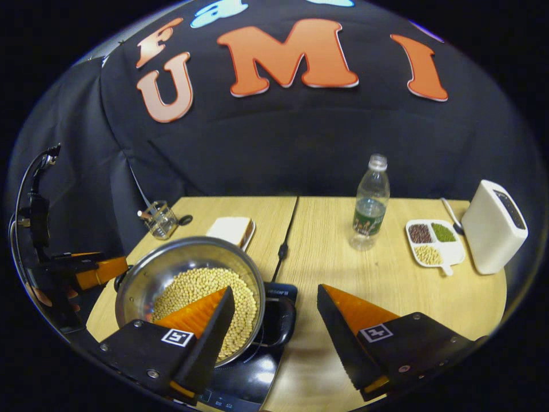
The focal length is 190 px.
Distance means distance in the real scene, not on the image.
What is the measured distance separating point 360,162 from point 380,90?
0.721 feet

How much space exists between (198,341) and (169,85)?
0.582m

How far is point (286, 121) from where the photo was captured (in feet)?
1.238

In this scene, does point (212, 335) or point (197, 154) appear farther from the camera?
point (197, 154)

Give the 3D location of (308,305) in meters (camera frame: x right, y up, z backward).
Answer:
(0.054, -0.174, -0.241)

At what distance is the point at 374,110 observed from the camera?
0.970ft

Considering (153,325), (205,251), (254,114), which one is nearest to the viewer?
(153,325)

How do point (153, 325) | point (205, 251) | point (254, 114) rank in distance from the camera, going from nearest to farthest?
point (153, 325) → point (205, 251) → point (254, 114)

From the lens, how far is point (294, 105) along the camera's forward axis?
0.341 meters

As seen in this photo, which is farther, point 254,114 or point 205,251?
point 254,114

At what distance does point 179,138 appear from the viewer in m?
0.480

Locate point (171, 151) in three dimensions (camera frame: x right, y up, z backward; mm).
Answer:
(-349, 213, -525)

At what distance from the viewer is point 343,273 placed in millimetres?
278

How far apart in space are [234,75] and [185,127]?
0.762ft

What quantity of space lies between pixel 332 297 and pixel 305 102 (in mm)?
393

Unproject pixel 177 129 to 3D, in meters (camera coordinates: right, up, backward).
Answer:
(-0.292, 0.265, -0.452)

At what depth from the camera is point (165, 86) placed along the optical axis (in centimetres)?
33.3

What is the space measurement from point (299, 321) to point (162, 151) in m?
0.677

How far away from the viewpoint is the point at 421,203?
0.377 m

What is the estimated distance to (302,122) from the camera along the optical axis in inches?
14.60

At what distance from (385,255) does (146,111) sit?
2.565 feet

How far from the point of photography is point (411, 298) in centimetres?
19.6

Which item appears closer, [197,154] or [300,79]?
[300,79]
